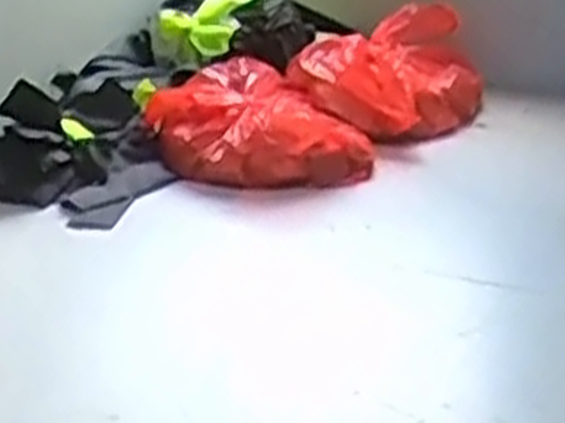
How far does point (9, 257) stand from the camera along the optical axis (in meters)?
1.09

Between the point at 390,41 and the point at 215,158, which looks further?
the point at 390,41

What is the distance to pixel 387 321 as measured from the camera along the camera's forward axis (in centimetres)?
91.1

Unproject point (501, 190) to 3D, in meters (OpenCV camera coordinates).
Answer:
(0.226, -0.022, 1.132)

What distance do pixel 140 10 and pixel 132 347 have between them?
65.7 cm

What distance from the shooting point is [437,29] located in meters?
1.35

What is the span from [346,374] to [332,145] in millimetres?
406

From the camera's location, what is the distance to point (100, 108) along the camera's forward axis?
1260mm

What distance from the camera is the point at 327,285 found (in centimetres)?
95.3

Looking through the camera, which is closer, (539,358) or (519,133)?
(539,358)

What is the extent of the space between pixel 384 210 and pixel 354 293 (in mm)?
190

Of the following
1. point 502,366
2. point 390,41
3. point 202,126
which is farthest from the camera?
point 390,41

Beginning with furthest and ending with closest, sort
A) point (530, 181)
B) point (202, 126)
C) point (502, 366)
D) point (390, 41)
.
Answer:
point (390, 41)
point (202, 126)
point (530, 181)
point (502, 366)

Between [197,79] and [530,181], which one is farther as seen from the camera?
[197,79]

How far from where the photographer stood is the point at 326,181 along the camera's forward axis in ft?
3.92

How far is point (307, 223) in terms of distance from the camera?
107.2 centimetres

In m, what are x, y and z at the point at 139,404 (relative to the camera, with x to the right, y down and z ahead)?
(-0.105, 0.142, 0.817)

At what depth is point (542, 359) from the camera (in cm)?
86.1

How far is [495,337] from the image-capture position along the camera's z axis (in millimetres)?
907

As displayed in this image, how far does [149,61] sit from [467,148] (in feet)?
1.41

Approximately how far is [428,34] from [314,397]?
671 millimetres

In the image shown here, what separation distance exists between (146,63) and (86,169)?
27.4cm

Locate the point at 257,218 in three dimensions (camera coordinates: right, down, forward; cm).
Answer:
(-2.4, 0.7, 109.6)
